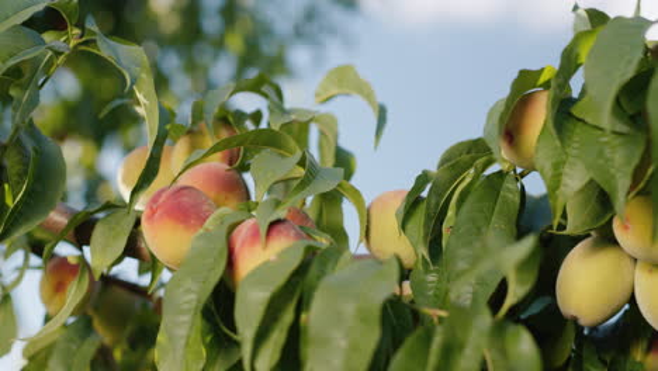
- range to the pointed narrow leaf at 613,62: 0.72 m
- the pointed narrow leaf at 613,62 measured width: 0.03 m
- width (the unripe green peach at 594,281): 0.05 m
- the green leaf at 481,238 - width: 0.05 m
